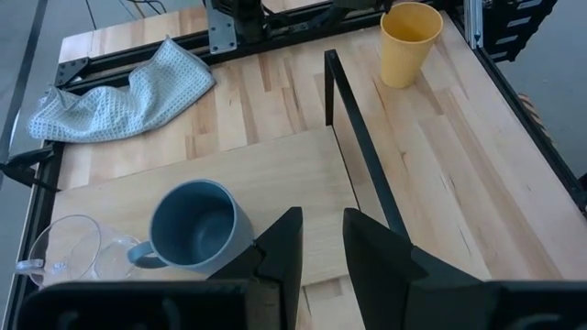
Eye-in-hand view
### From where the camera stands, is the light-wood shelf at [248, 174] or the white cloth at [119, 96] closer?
The light-wood shelf, I think.

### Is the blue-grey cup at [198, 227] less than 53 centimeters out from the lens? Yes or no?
Yes.

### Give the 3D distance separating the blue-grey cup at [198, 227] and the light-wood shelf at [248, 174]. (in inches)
3.6 inches

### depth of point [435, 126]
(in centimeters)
I'd say 45.0 centimeters.

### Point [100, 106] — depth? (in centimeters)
The camera is 49.5 centimeters from point [100, 106].

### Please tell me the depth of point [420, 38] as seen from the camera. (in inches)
Around 17.3 inches.

